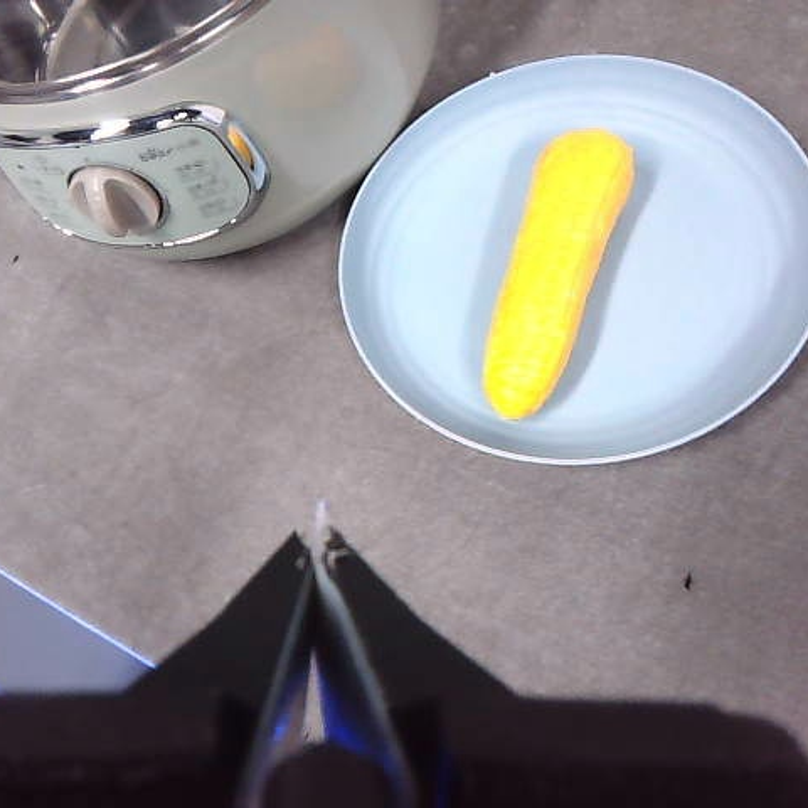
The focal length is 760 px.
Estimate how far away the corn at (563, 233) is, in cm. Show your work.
True span ~ 13.2 cm
Edge pixels: (502, 417), (598, 129)
Apparent span = sqrt((598 - 502)**2 + (417 - 129)**2) = 304 px
Depth = focal length * true span / apparent span = 760 * 13.2 / 304 = 33.0 cm
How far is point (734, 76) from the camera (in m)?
0.363
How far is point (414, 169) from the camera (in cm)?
37.7
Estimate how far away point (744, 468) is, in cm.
29.9
